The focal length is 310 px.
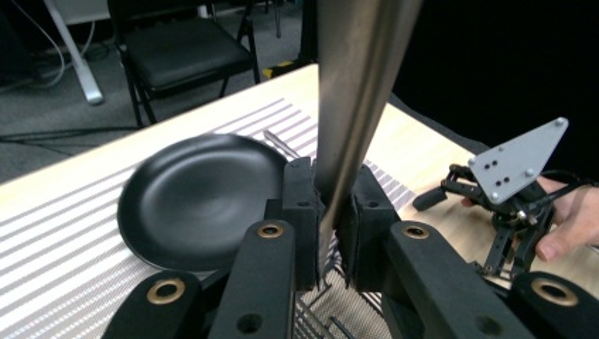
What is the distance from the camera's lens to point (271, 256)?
6.3 cm

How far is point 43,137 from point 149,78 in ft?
2.533

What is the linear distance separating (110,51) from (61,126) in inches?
27.68

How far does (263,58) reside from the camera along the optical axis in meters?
1.841

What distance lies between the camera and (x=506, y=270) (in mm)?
304

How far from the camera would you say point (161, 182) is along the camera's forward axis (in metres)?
0.387

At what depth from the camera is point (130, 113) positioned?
1.457 metres

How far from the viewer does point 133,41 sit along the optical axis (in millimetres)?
1077

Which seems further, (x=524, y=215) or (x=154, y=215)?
(x=154, y=215)

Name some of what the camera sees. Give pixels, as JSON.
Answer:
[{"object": "table knife", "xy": [356, 91]}]

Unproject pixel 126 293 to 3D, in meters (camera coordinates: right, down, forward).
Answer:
(-0.174, 0.124, 0.306)

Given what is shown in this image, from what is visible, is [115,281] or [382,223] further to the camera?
[115,281]

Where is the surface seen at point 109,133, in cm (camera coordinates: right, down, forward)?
(-85.2, -16.3, 136.5)

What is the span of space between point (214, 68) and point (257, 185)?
761mm

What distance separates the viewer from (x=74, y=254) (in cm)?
32.9

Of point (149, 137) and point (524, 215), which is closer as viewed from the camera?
point (524, 215)

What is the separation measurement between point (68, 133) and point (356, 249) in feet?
5.428

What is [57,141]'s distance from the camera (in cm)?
131.5
